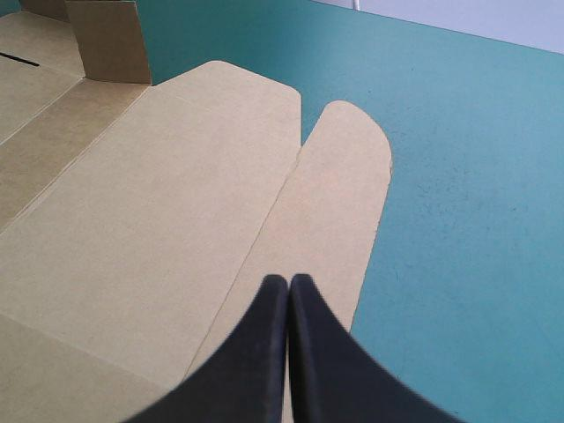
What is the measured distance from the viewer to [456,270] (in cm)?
38.5

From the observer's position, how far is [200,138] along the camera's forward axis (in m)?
0.46

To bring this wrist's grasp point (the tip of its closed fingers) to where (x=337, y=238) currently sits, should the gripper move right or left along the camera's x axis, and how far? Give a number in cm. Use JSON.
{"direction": "right", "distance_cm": 4.9}

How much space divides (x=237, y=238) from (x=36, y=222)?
6.45 inches

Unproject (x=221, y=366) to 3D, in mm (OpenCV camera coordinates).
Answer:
(-10, 30, 76)

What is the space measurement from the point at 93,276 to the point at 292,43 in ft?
1.40

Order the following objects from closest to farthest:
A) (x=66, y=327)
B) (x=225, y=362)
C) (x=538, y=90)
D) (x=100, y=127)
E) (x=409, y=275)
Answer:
1. (x=225, y=362)
2. (x=66, y=327)
3. (x=409, y=275)
4. (x=100, y=127)
5. (x=538, y=90)

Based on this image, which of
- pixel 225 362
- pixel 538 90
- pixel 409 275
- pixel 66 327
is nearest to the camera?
pixel 225 362

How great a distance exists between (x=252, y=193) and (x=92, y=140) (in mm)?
172

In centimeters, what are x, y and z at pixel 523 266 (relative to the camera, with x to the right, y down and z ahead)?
(21.7, 6.8, 39.4)

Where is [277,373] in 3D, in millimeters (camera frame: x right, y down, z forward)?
(-1, 31, 74)

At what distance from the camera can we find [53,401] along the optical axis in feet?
0.89

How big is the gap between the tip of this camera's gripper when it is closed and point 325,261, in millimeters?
254

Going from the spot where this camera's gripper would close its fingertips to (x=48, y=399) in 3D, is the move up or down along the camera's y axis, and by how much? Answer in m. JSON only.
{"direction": "down", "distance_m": 0.097}

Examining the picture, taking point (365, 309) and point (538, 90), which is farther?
point (538, 90)

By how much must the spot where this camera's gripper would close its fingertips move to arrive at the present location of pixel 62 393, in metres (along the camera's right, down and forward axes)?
(-0.138, 0.094, 0.152)

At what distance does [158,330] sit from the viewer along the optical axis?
0.31 metres

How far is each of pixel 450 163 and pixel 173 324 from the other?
1.098 ft

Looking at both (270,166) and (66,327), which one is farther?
(270,166)

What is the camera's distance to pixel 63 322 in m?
0.30

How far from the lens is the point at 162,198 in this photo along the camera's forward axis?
0.39 metres

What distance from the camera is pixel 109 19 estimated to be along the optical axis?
0.47m

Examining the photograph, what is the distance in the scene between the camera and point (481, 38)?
2.218 feet

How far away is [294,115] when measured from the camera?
1.655 ft

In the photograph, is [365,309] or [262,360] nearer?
[262,360]

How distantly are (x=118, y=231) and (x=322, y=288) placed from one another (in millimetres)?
174

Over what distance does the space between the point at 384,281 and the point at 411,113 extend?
0.809ft
